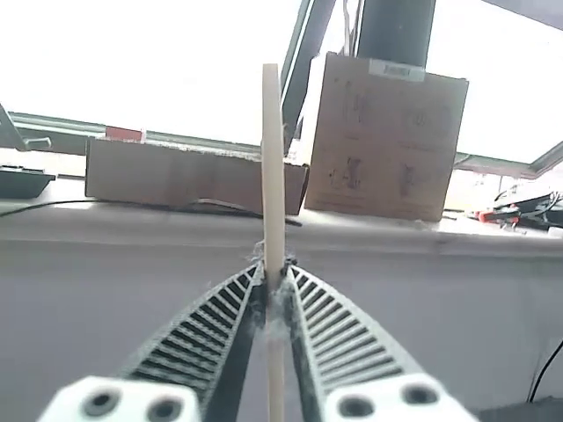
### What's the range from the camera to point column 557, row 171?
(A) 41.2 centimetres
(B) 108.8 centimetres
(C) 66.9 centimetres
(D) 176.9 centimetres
(B) 108.8 centimetres

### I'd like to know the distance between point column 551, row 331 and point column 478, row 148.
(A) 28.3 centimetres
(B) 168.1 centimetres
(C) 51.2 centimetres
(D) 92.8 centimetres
(C) 51.2 centimetres

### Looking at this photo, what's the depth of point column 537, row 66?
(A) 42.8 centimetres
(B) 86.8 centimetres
(B) 86.8 centimetres

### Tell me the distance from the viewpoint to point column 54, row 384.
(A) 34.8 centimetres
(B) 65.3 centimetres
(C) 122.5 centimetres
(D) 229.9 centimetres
(A) 34.8 centimetres

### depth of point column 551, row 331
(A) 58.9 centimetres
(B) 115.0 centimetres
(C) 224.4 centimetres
(A) 58.9 centimetres

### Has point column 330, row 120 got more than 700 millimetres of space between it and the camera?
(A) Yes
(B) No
(B) No

